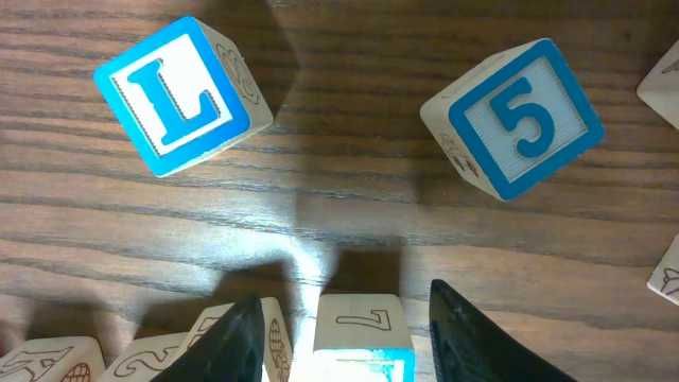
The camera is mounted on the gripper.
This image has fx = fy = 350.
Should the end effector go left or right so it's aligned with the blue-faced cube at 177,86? Left
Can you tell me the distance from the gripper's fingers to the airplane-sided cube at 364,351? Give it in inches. Roughly 0.6 inches
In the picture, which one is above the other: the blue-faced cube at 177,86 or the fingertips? The blue-faced cube at 177,86
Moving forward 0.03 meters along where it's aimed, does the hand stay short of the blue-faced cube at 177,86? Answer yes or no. No
